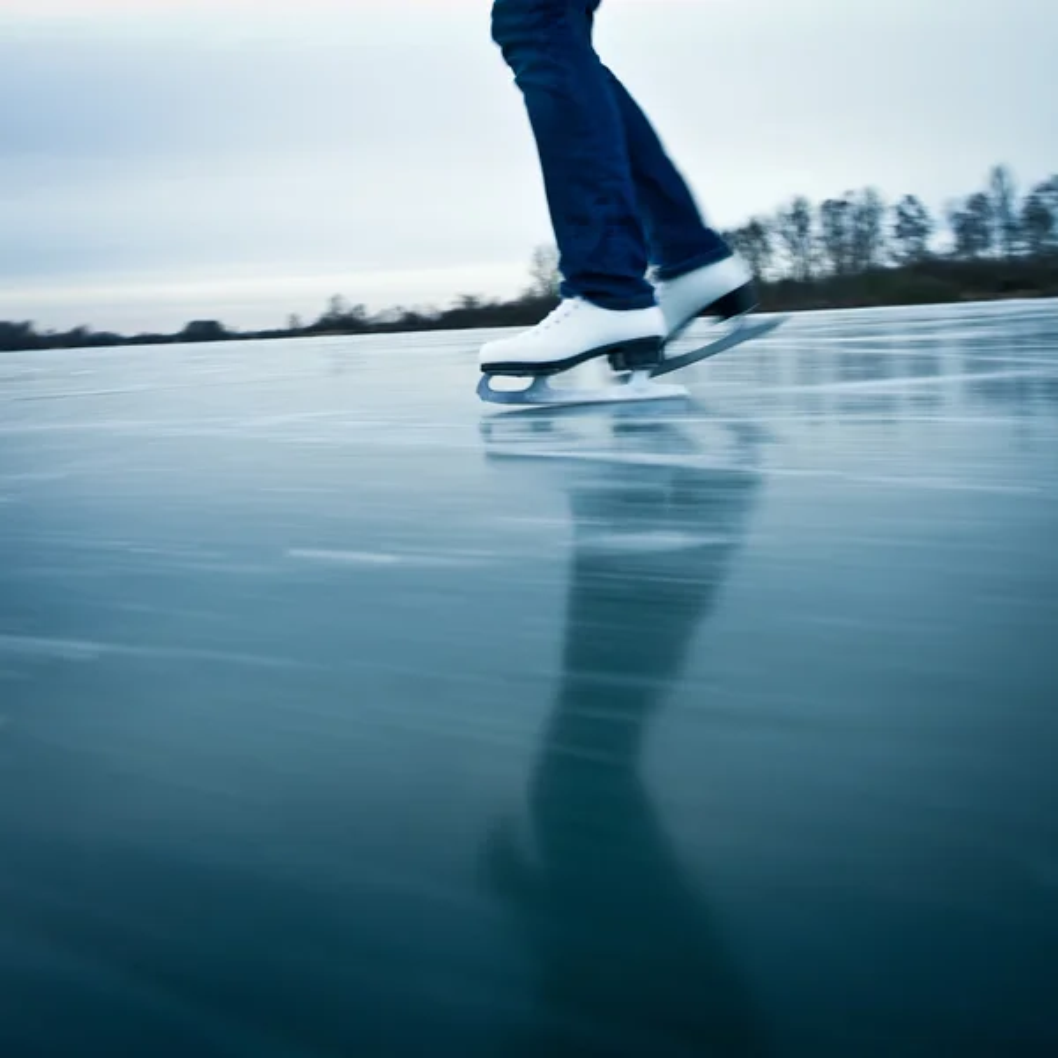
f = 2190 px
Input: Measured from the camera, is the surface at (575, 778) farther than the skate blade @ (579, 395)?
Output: no
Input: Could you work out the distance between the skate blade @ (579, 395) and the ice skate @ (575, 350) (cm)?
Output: 11.7 centimeters
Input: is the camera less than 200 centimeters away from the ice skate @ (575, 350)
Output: no
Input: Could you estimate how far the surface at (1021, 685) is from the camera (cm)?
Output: 165.5 centimeters
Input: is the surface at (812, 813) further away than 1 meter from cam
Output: yes
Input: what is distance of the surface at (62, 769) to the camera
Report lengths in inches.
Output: 63.7 inches
